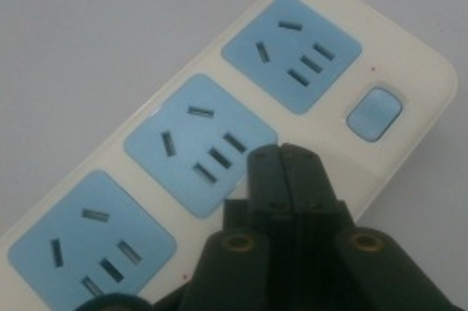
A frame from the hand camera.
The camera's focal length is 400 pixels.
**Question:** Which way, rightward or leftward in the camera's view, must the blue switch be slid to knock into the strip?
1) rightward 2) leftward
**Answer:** 2

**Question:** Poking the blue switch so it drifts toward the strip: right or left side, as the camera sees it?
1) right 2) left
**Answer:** 1

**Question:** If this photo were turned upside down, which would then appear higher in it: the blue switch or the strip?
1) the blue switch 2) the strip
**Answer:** 2

